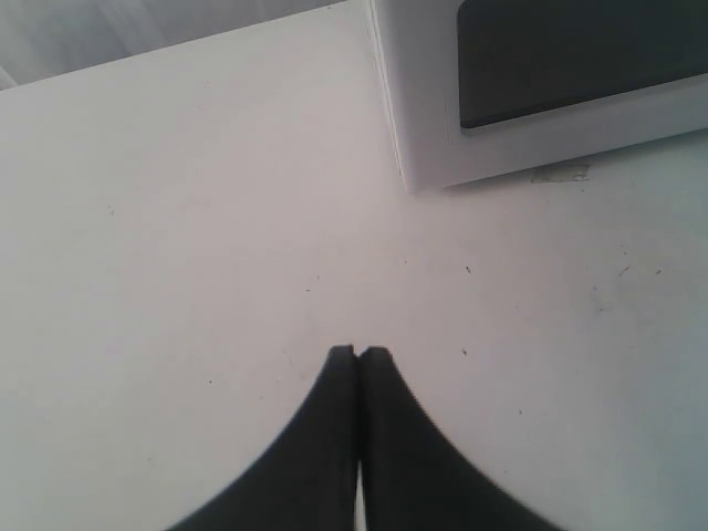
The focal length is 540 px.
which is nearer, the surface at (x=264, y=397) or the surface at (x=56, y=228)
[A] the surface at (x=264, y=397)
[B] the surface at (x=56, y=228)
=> [A]
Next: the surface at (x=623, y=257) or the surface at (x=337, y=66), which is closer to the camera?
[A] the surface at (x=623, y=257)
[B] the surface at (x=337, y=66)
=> [A]
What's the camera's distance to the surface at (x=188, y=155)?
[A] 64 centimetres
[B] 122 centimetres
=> [A]
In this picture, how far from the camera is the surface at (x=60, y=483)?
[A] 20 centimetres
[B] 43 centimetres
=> [B]
